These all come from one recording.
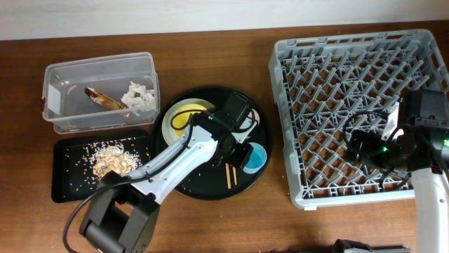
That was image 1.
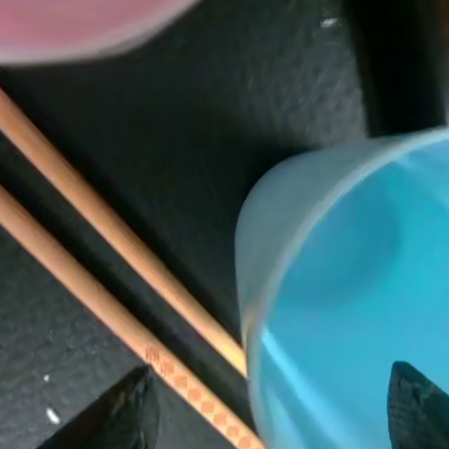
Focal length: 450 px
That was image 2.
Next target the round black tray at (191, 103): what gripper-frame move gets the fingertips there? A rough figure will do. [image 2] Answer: Looks like 27 millimeters to the left, 45 millimeters up and 77 millimeters forward.
